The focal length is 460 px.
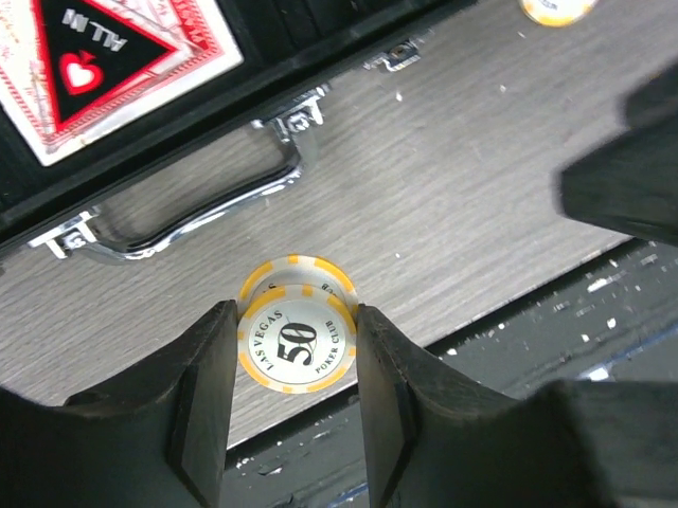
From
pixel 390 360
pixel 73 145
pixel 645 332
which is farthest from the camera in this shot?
pixel 645 332

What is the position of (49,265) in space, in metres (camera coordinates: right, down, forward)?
(-0.142, 0.005, 0.212)

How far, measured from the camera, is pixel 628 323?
0.916 ft

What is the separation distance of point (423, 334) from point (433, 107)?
122 millimetres

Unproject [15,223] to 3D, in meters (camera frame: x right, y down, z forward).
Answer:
(-0.129, -0.012, 0.171)

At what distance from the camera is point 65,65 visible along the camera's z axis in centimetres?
15.6

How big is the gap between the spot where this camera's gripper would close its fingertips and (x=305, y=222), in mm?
85

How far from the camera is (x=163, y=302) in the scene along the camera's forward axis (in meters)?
0.229

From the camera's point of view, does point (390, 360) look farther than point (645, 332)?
No

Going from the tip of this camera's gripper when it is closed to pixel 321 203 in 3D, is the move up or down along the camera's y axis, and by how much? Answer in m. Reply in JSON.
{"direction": "up", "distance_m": 0.043}

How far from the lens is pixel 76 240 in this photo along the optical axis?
18.0 centimetres

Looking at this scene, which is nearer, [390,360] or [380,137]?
[390,360]

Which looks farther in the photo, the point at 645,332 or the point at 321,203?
the point at 645,332

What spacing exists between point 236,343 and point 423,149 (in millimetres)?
138

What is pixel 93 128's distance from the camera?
16.9 centimetres

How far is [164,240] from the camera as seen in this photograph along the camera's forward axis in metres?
0.208

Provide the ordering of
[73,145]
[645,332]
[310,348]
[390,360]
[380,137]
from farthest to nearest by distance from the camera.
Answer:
1. [645,332]
2. [380,137]
3. [73,145]
4. [310,348]
5. [390,360]

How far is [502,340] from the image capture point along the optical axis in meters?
0.270

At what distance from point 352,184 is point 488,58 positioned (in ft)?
0.275

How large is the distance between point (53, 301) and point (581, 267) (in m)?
0.281

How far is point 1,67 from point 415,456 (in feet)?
0.630

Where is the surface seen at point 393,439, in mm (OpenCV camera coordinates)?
(9, 30, 75)

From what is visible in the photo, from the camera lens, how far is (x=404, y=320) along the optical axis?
255 mm

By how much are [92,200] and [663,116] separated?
6.99 inches

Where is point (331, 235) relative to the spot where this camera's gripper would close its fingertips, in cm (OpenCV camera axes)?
(1.1, -2.8, 8.3)

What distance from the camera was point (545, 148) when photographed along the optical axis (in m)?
0.234

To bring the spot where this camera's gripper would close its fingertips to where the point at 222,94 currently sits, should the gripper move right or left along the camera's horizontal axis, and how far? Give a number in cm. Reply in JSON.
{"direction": "left", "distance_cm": 2.6}
